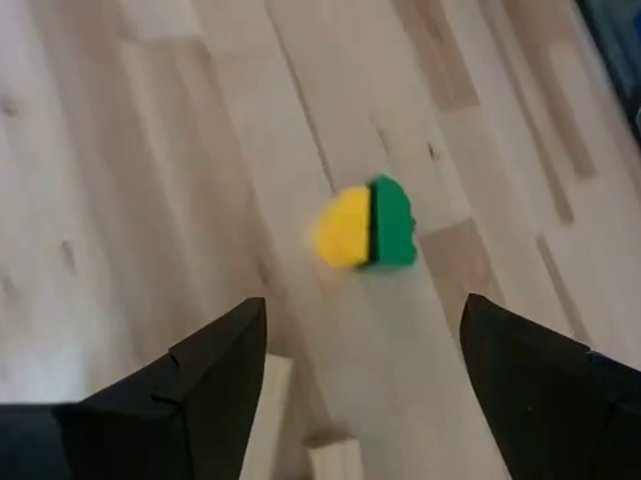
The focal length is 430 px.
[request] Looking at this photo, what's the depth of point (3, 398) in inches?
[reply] Around 7.1 inches.
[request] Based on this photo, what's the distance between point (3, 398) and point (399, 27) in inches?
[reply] Around 12.2 inches.
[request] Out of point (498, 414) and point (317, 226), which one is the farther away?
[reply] Point (317, 226).
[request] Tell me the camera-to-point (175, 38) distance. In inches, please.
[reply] Around 9.5 inches.
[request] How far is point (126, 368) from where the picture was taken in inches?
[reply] Around 7.8 inches.
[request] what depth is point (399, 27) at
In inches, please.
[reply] Around 11.8 inches.
